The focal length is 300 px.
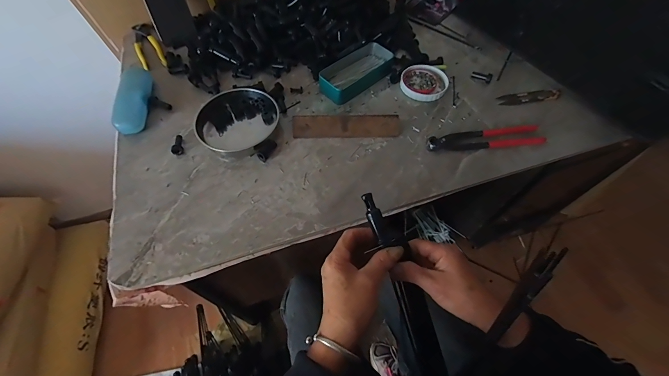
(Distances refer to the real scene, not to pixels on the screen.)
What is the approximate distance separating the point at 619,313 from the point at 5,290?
7.599 feet

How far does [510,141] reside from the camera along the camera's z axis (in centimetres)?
52.6

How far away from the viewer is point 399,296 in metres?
0.374

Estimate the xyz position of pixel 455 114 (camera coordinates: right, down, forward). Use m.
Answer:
(0.226, -0.138, 0.561)

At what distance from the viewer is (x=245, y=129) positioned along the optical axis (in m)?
0.537

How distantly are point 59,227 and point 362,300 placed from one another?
134.1 centimetres

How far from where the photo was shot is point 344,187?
0.475 m

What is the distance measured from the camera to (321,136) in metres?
0.528

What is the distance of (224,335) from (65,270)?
61.1 centimetres

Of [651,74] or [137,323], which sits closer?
[651,74]

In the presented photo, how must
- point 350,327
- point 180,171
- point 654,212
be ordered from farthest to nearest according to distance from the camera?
point 654,212
point 180,171
point 350,327

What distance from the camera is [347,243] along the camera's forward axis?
351 millimetres

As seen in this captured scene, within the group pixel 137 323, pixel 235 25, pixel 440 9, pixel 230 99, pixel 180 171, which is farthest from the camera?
pixel 137 323

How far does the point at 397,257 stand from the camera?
34.8 centimetres

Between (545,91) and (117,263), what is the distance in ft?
2.581

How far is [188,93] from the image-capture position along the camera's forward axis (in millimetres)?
580

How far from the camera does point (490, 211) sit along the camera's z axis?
3.151ft

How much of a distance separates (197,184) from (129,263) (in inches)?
5.63

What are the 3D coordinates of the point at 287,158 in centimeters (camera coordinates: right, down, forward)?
(-7.9, -4.9, 50.4)

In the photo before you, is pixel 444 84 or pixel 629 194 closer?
pixel 444 84

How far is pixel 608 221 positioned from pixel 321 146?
155.8cm

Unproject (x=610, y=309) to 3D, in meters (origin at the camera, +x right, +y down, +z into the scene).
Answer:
(1.297, 0.574, 1.413)
